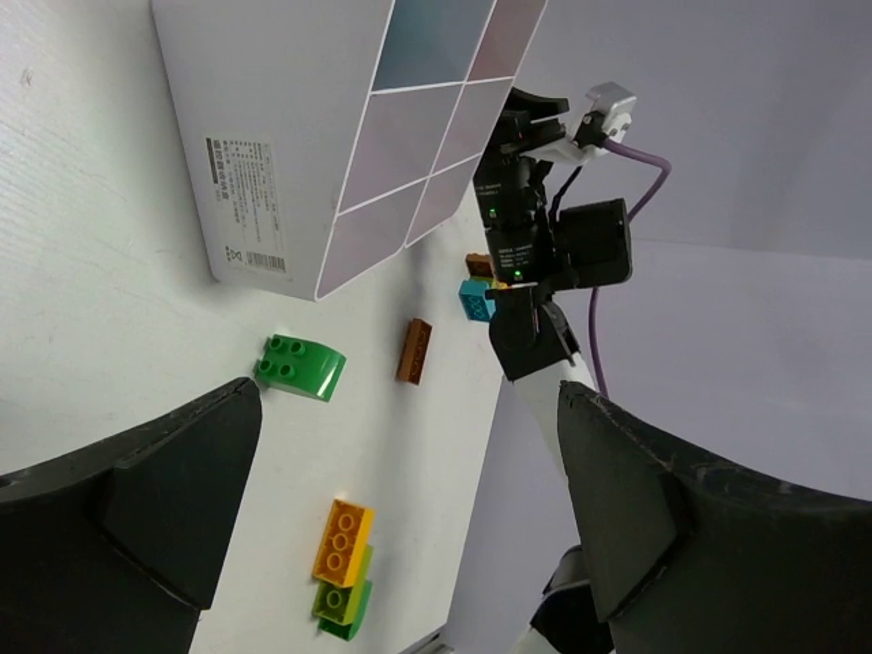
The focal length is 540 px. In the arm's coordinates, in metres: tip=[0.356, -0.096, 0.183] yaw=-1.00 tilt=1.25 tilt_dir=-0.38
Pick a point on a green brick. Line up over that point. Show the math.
Green brick: pixel (337, 605)
Where the gripper would land: (25, 326)
Offset right in the picture ≈ 0.178 m
Offset up in the picture ≈ -0.291 m
Picture right, in the arm's axes = (cos(yaw), sin(yaw)) = (cos(-1.00), sin(-1.00)) = (0.540, -0.841)
Picture up, in the arm's axes = (-sin(yaw), cos(yaw)) = (0.841, 0.540)
Move = offset right * picture right + offset up * picture up = 0.178 * (0.540, -0.841) + (-0.291) * (0.841, 0.540) = (-0.149, -0.307) m
Target = tip + move = (0.356, -0.096) + (-0.149, -0.307) = (0.207, -0.403) m
Length of the move = sqrt((-0.149)^2 + (-0.307)^2) = 0.341 m
Lined up to begin with (within 0.02 m)? 0.341 >= 0.02, so no
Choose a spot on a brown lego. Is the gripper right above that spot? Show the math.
Brown lego: pixel (410, 368)
Where the gripper would land: (25, 326)
Offset right in the picture ≈ 0.326 m
Offset up in the picture ≈ -0.129 m
Picture right, in the arm's axes = (cos(yaw), sin(yaw)) = (cos(-1.00), sin(-1.00)) = (0.540, -0.841)
Picture up, in the arm's axes = (-sin(yaw), cos(yaw)) = (0.841, 0.540)
Move = offset right * picture right + offset up * picture up = 0.326 * (0.540, -0.841) + (-0.129) * (0.841, 0.540) = (0.068, -0.344) m
Target = tip + move = (0.356, -0.096) + (0.068, -0.344) = (0.424, -0.440) m
Length of the move = sqrt(0.068^2 + (-0.344)^2) = 0.351 m
Lined up (within 0.02 m)? 0.351 >= 0.02, so no
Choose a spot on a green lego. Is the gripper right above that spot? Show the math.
Green lego: pixel (297, 367)
Where the gripper would land: (25, 326)
Offset right in the picture ≈ 0.133 m
Offset up in the picture ≈ -0.059 m
Picture right, in the arm's axes = (cos(yaw), sin(yaw)) = (cos(-1.00), sin(-1.00)) = (0.540, -0.841)
Picture up, in the arm's axes = (-sin(yaw), cos(yaw)) = (0.841, 0.540)
Move = offset right * picture right + offset up * picture up = 0.133 * (0.540, -0.841) + (-0.059) * (0.841, 0.540) = (0.022, -0.144) m
Target = tip + move = (0.356, -0.096) + (0.022, -0.144) = (0.378, -0.240) m
Length of the move = sqrt(0.022^2 + (-0.144)^2) = 0.146 m
Lined up (within 0.02 m)? 0.146 >= 0.02, so no
